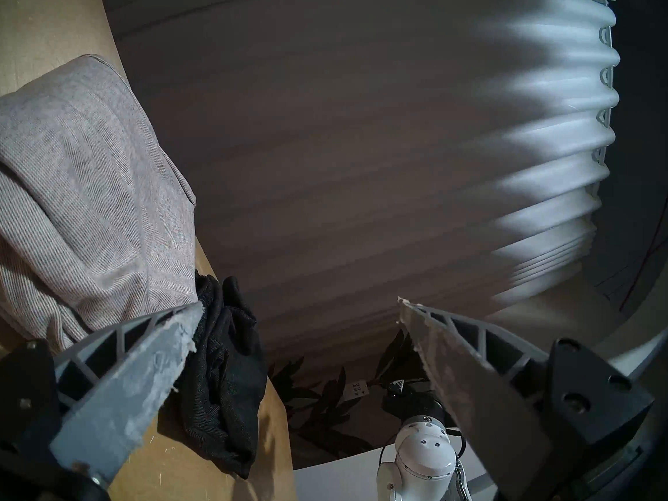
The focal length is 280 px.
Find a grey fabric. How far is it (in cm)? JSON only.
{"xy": [63, 192], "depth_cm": 12.2}
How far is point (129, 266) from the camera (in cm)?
16.8
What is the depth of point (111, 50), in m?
0.332
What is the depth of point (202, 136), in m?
0.902
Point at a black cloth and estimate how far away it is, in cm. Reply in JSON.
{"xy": [223, 386], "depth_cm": 32.9}
